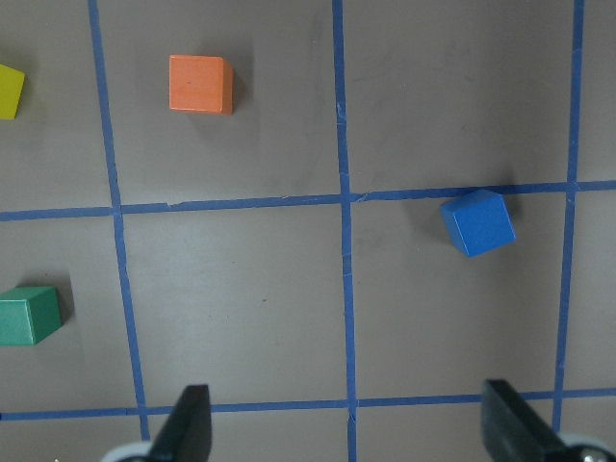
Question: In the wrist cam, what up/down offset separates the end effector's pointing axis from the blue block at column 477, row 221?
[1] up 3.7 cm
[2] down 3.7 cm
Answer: 1

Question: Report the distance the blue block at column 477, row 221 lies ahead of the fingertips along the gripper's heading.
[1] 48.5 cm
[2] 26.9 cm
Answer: 2

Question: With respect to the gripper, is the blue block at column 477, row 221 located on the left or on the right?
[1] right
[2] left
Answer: 1

